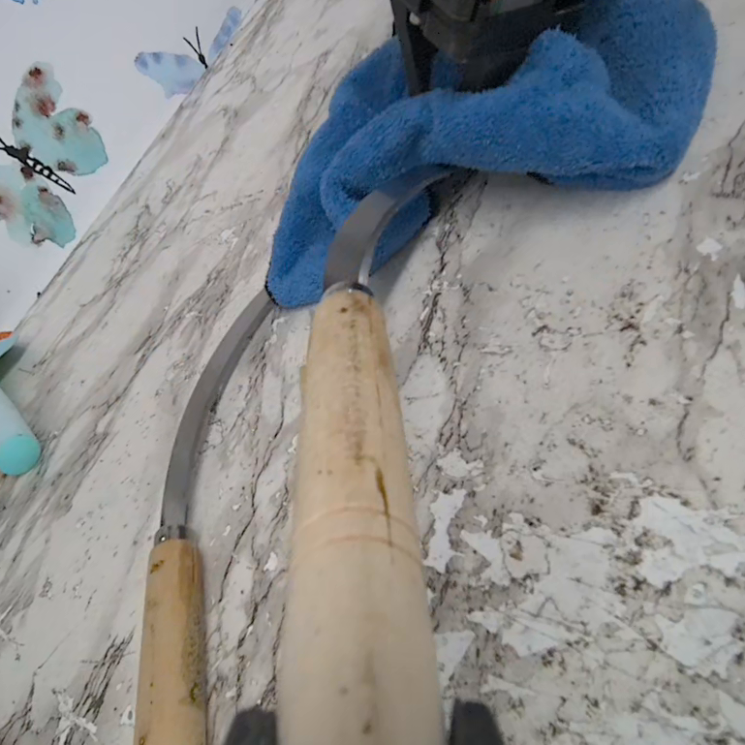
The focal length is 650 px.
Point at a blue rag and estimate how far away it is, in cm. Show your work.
Position in the image: (596, 115)
Opposite edges: (290, 193), (715, 44)
Apparent size = sqrt((715 - 290)**2 + (193 - 44)**2) = 450 px
True size ~ 17.3 cm
Distance from the camera = focal length * true size / apparent size = 650 * 17.3 / 450 = 25.0 cm
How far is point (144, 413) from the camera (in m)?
0.350
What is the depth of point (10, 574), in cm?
33.4
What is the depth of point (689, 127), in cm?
24.2
